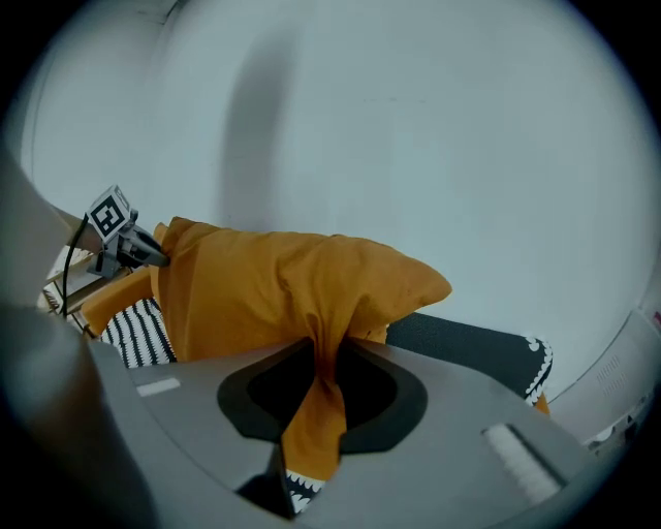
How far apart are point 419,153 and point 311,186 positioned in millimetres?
190

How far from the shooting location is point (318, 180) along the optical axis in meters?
0.263

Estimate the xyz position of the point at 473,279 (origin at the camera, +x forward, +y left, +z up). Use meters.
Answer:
(0.214, -0.248, -0.031)

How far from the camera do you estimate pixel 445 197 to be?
193 millimetres

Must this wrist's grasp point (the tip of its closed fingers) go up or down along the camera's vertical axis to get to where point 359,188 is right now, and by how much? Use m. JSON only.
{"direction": "up", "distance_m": 0.174}

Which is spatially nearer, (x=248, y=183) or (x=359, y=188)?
(x=359, y=188)

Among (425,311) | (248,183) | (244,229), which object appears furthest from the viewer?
(244,229)

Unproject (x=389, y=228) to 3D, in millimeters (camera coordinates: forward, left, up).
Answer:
(248, -99, 55)

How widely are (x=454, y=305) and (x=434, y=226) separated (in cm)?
15.9

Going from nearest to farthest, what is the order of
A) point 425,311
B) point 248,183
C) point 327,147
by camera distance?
point 327,147 → point 425,311 → point 248,183

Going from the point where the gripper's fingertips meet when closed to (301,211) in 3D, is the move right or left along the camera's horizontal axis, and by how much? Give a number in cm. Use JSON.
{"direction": "left", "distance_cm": 5.3}

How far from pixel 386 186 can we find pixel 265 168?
254mm

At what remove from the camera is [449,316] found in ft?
0.840

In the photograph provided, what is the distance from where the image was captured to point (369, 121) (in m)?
0.190

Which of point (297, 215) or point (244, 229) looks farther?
point (244, 229)

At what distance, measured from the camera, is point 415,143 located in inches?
7.04

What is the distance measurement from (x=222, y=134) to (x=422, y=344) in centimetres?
68.3

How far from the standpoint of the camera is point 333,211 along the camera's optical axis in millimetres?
277

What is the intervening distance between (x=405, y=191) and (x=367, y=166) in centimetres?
7.2

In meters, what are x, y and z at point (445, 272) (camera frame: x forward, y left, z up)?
(0.233, -0.198, -0.018)

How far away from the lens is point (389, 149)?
19.8 cm

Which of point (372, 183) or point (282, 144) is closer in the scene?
point (372, 183)

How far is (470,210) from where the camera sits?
182 millimetres

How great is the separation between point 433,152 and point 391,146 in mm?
62

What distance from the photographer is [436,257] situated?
0.761ft

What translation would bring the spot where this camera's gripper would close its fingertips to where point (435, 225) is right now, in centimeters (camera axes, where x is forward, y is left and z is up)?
(10.8, -17.1, 11.0)

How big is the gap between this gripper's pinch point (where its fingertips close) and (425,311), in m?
0.259
